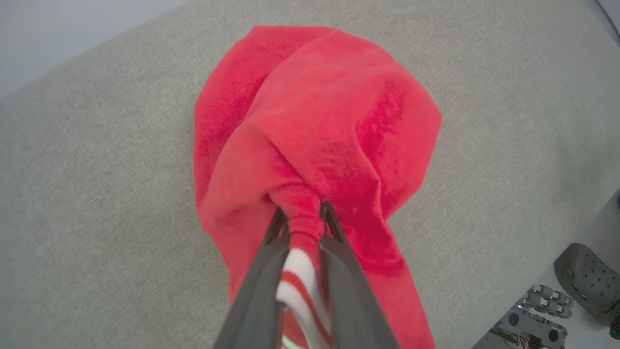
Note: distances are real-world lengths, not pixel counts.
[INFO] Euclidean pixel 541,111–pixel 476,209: 156 millimetres
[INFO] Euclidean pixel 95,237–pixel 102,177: 52 millimetres
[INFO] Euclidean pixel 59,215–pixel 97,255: 51 millimetres
